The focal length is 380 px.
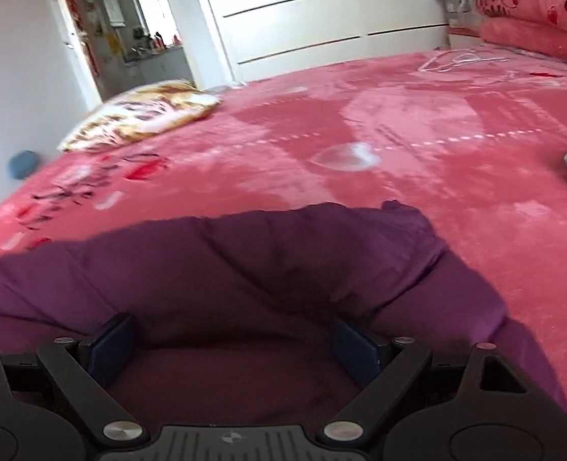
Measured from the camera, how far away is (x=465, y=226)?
0.767ft

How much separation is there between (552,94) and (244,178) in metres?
0.514

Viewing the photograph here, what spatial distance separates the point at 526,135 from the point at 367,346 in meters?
0.375

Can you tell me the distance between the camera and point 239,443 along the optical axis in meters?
0.054

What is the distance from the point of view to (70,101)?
82.83 inches

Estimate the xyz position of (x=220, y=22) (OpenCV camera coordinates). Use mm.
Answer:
(-322, -1138, 1807)

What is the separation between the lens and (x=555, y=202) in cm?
23.3

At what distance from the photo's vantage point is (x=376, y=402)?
2.70 inches

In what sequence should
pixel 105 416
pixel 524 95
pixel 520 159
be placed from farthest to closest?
pixel 524 95 → pixel 520 159 → pixel 105 416

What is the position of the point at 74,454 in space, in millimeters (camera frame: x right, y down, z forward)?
(-33, 36, 45)

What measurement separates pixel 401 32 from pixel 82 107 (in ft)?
6.842

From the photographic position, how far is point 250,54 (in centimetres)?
189.9

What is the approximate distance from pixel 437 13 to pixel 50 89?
233.4cm

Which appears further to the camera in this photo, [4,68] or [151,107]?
[4,68]

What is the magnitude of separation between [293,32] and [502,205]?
1.894 m

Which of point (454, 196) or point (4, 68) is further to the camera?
point (4, 68)

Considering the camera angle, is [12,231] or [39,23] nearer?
[12,231]

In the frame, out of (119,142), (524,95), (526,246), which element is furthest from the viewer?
(119,142)

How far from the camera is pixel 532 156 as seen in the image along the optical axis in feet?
0.991

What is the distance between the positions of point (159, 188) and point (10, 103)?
1860mm

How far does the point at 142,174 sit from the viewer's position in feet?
1.669

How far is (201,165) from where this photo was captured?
47.0 cm

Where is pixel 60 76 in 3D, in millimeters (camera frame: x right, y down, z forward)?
(-1443, -1039, 2009)
